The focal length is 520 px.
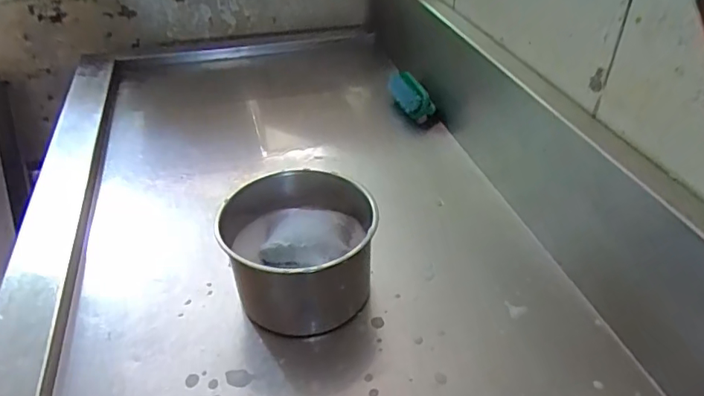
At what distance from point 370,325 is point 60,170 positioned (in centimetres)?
69.2

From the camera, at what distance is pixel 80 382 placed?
54.6 cm

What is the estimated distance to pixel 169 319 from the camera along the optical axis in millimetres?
608

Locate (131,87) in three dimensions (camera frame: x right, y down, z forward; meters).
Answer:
(-0.470, -0.235, 1.103)

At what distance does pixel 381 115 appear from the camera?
1.214m

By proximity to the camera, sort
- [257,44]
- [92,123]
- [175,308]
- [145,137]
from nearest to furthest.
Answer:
[175,308] < [92,123] < [145,137] < [257,44]

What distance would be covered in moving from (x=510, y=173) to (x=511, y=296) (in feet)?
0.690

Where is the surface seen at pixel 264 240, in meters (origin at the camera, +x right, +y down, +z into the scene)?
(-0.100, 0.048, 0.594)

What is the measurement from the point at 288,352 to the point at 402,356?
125 mm

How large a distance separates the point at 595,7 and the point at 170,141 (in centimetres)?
80.8

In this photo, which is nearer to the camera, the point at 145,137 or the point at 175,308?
the point at 175,308

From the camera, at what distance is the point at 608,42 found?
59.1 centimetres

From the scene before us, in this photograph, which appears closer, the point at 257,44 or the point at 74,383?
the point at 74,383

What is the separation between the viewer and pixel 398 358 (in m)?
0.553

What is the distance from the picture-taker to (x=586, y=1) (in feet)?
2.042

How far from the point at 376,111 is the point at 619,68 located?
683mm

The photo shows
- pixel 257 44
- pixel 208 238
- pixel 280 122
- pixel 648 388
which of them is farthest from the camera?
pixel 280 122

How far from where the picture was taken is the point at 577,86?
66.1 cm

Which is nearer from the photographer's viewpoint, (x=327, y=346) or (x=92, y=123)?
(x=327, y=346)

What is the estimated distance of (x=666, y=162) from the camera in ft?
1.760

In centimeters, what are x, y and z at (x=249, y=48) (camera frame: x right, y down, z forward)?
(-23.7, -34.8, 120.1)

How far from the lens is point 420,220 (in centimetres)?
75.0

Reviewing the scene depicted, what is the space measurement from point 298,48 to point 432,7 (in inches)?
12.79
